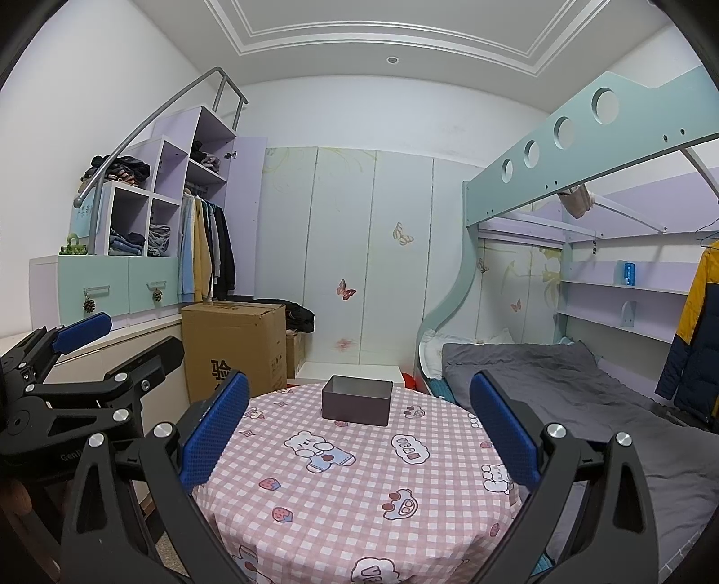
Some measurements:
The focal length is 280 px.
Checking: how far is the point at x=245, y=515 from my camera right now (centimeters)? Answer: 25.0cm
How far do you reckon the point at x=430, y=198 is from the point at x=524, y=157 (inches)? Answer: 33.1in
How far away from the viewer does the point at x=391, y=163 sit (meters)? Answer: 1.715m
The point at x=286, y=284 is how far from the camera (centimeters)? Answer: 178.1cm
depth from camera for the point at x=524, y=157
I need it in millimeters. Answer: 914mm
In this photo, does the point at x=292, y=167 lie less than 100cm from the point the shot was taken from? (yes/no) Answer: No
